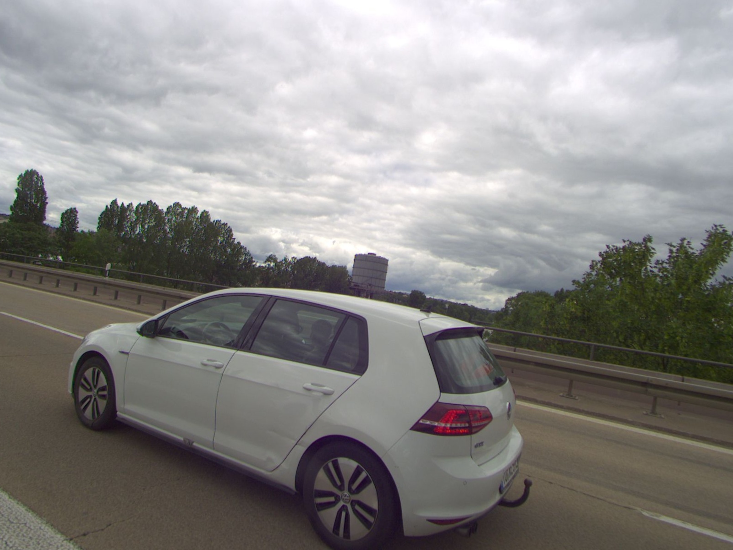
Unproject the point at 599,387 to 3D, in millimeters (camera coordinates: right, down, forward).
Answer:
(4657, 2163, 9181)

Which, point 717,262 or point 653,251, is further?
point 653,251

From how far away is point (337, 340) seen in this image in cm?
293

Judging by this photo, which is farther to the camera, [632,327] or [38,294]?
[38,294]

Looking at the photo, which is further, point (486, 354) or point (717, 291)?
point (717, 291)

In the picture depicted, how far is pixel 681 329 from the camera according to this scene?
9.23 m

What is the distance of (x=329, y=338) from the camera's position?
2.90m

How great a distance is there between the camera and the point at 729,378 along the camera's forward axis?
1008 centimetres

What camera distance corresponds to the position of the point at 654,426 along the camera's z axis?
7.25 meters

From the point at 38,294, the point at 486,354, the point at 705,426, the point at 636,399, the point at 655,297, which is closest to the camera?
the point at 486,354

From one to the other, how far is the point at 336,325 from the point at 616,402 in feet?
26.0

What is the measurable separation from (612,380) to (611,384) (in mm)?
58

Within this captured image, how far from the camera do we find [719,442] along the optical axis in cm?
684

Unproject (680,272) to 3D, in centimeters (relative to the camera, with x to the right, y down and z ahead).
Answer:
(664, -5, 985)

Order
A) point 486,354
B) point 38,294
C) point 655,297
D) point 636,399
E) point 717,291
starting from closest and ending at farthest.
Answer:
1. point 486,354
2. point 636,399
3. point 717,291
4. point 655,297
5. point 38,294

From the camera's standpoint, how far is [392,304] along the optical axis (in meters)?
3.09

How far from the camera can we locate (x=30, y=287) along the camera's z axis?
16.9m

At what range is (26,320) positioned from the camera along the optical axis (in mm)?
9209

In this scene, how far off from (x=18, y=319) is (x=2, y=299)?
13.7 ft

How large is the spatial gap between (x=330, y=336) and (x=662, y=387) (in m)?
7.22

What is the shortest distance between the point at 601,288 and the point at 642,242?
638 centimetres

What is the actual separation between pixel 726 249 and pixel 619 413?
5696 millimetres

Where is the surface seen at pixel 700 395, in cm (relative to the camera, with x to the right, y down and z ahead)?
(540, 188, 748)
